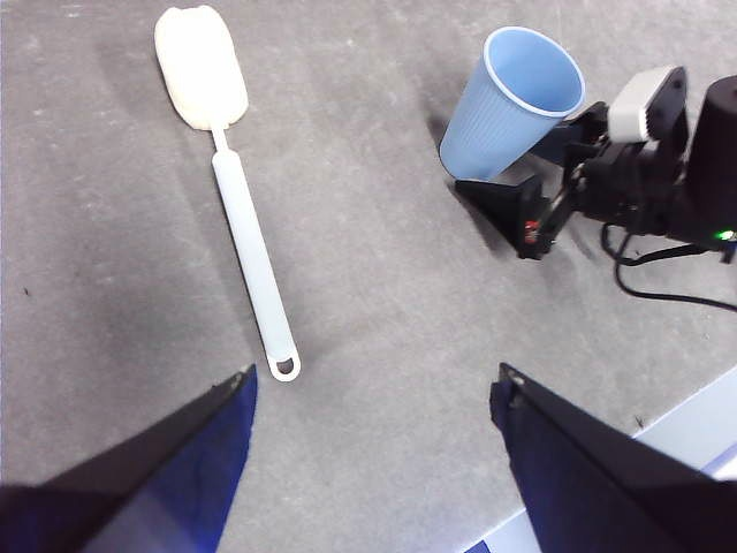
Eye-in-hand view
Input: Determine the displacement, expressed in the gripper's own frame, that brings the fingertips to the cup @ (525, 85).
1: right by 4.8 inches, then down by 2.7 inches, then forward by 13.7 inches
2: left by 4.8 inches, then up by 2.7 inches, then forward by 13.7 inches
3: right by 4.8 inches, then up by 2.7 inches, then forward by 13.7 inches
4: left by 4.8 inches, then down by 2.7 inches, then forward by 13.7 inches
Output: 3
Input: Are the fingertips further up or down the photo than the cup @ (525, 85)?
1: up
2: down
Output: 2
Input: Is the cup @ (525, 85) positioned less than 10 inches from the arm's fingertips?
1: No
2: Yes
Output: 1
